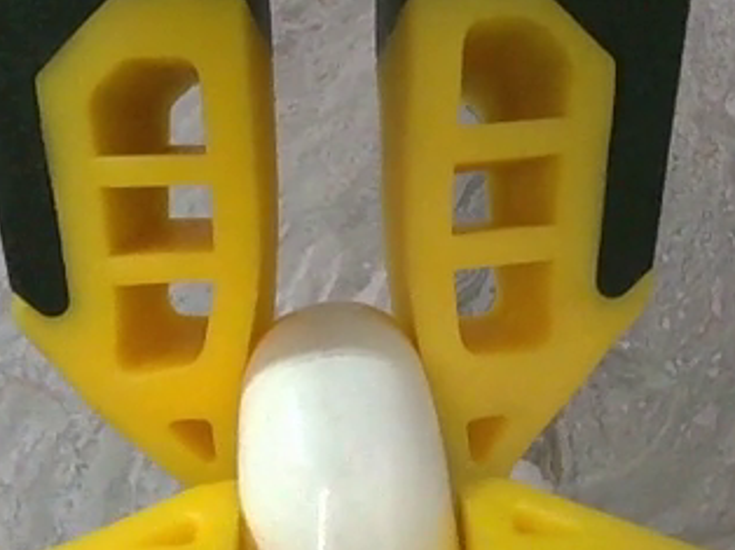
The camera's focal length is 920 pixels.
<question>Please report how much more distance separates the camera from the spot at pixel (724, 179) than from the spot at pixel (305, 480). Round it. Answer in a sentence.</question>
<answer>The camera's distance to the spot at pixel (724, 179) is greater than its distance to the spot at pixel (305, 480) by 27 cm.</answer>
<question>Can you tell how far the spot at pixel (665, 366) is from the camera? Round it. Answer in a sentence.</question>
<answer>From the lens, the spot at pixel (665, 366) is about 33 cm away.</answer>
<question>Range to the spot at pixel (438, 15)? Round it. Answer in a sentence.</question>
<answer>The spot at pixel (438, 15) has a depth from the camera of 8 cm.</answer>
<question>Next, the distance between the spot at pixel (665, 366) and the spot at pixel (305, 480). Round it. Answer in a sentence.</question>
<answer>In the real scene, the spot at pixel (665, 366) and the spot at pixel (305, 480) are separated by 27 cm, point to point.</answer>
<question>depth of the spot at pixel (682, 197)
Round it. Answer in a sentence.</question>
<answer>The z-distance from the camera to the spot at pixel (682, 197) is 35 cm.</answer>
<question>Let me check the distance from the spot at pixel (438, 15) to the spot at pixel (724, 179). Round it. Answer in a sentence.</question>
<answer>Between the spot at pixel (438, 15) and the spot at pixel (724, 179), the distance is 31 cm.</answer>
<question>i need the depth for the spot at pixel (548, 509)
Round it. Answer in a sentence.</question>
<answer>The distance from the camera to the spot at pixel (548, 509) comes out to 9 cm.</answer>
